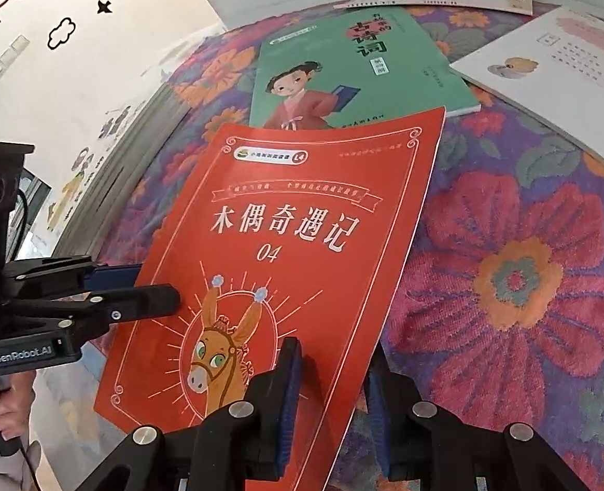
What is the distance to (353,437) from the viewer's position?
11.9 cm

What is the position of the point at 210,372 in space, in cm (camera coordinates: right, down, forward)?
(-4.7, 6.3, 14.8)

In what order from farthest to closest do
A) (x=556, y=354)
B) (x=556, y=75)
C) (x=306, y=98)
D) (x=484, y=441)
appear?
(x=306, y=98) > (x=556, y=75) > (x=556, y=354) > (x=484, y=441)

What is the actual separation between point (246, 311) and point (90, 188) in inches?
8.97

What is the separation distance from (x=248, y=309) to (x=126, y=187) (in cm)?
23.0

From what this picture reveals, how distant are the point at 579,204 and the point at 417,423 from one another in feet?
0.446

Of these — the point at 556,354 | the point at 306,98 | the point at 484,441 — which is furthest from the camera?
the point at 306,98

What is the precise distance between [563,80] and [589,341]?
17.7 cm

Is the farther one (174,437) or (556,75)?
(556,75)

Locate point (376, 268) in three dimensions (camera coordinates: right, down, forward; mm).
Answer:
(30, 9, 128)

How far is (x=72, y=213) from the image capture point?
0.254 metres

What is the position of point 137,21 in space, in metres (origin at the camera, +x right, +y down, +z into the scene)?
(-0.910, -1.218, 1.245)

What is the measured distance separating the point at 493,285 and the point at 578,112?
0.133 m

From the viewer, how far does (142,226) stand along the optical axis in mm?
257

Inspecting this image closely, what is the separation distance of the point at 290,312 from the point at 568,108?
0.206 metres

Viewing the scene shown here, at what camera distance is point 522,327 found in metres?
0.107

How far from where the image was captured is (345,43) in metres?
0.261

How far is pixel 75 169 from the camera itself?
0.334 metres

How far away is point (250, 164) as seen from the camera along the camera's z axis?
0.663 ft

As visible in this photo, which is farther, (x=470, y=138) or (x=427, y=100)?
(x=427, y=100)

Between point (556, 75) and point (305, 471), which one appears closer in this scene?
point (305, 471)

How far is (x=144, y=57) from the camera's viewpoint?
1374mm

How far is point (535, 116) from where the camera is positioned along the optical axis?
0.146 meters
